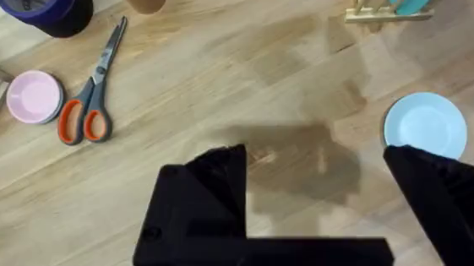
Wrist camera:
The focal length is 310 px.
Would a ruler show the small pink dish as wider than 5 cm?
Yes
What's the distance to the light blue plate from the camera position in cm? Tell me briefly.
About 44.0 cm.
